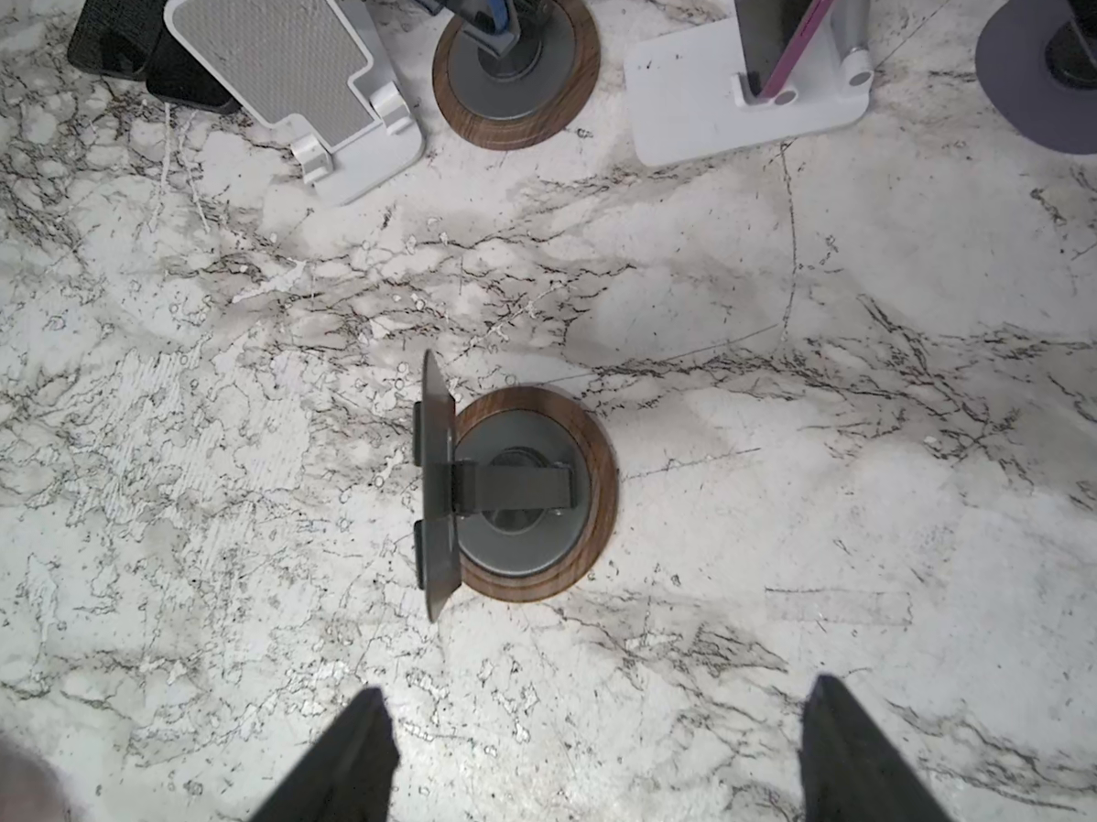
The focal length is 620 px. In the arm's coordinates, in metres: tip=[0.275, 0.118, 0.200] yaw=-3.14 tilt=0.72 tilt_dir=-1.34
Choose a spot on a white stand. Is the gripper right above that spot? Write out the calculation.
White stand: at (695, 113)
Spot straight below the gripper: (651, 594)
Gap right in the picture ~ 0.029 m
Gap up in the picture ~ 0.214 m
Picture right, in the arm's axes = (cos(yaw), sin(yaw)) = (cos(-3.14), sin(-3.14)) = (-1.000, -0.002)
Picture up, in the arm's axes = (-sin(yaw), cos(yaw)) = (0.002, -1.000)
Move = gap right * picture right + gap up * picture up = 0.029 * (-1.000, -0.002) + 0.214 * (0.002, -1.000) = (-0.029, -0.214) m
Goal = tip + move = (0.275, 0.118) + (-0.029, -0.214) = (0.246, -0.096) m
Length of the move = sqrt((-0.029)**2 + (-0.214)**2) = 0.216 m
Lined up (within 0.02 m)? 0.216 >= 0.02, so no
